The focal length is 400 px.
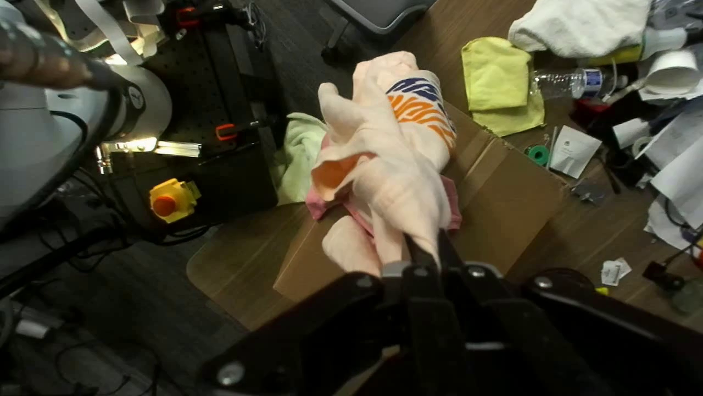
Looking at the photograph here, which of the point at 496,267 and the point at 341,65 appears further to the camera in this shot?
the point at 341,65

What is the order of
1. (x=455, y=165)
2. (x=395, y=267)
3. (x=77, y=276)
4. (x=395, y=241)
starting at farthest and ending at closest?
(x=77, y=276)
(x=455, y=165)
(x=395, y=241)
(x=395, y=267)

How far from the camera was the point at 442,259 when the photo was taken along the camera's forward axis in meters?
0.14

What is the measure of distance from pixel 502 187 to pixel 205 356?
170.9 cm

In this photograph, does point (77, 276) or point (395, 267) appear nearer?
point (395, 267)

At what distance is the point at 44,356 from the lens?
1907 millimetres

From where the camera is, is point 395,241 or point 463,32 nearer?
point 395,241

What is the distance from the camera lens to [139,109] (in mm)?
693

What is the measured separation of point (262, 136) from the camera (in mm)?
915

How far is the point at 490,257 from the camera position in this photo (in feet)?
2.44

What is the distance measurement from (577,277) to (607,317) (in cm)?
107.8

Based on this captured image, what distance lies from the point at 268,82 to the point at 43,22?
0.80 metres

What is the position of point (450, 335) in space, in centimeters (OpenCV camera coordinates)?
(2.2, 3.1, 9.1)

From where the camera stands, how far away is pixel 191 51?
0.79m

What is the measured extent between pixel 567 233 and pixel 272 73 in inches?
46.57

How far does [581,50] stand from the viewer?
2.729 ft

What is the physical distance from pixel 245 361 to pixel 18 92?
1.742 feet

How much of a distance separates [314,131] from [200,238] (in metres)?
1.01

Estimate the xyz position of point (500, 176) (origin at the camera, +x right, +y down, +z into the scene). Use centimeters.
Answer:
(25.8, -4.2, 70.6)

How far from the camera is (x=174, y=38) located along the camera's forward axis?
2.577 ft

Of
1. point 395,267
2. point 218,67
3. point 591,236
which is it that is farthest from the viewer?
point 591,236

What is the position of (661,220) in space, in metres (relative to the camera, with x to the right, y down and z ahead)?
(0.765, 0.050, 1.001)

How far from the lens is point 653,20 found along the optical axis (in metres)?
0.81
